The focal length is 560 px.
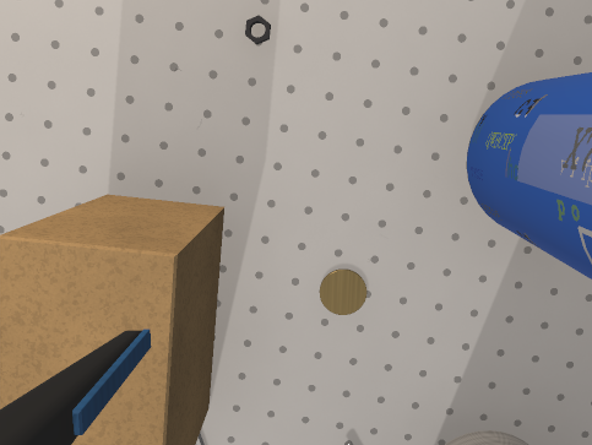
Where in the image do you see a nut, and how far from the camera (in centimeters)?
(251, 23), 22.7 centimeters

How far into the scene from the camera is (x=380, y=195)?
0.243 m

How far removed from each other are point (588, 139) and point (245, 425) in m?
0.201

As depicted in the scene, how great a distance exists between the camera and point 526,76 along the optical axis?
231 mm

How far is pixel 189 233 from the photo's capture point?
189mm

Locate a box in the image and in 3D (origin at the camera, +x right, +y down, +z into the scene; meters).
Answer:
[92, 300], at (-0.060, 0.023, 0.165)

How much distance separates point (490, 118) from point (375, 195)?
0.057m

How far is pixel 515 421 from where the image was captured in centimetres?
26.1

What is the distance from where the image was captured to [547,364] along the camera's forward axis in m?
0.255

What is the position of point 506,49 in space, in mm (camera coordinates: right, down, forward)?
(88, -72, 229)

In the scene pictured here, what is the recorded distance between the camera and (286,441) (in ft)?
0.875

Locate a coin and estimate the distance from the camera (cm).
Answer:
(342,292), 25.0 cm

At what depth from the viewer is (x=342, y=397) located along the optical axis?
26.1 cm

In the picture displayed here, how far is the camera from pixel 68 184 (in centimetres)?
24.7

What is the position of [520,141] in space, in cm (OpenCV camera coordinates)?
(7.2, -2.6, 17.6)
